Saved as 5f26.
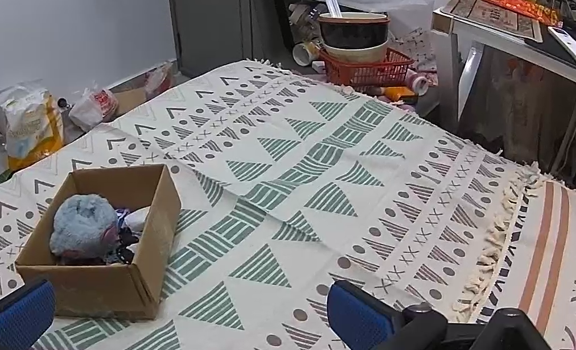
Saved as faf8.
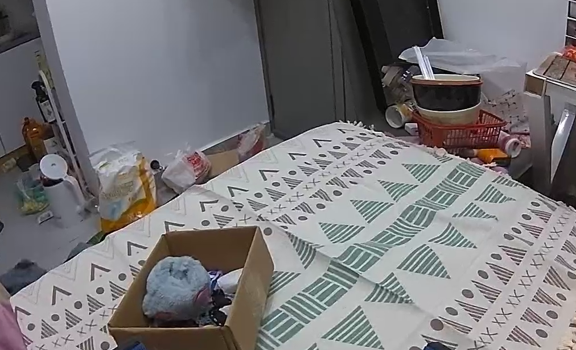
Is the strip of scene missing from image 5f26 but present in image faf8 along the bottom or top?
top
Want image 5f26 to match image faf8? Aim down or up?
up
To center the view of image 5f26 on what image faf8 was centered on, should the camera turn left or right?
left
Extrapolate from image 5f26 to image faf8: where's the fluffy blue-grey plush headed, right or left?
right
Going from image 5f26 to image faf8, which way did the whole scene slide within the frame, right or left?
right
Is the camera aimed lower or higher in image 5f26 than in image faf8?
lower
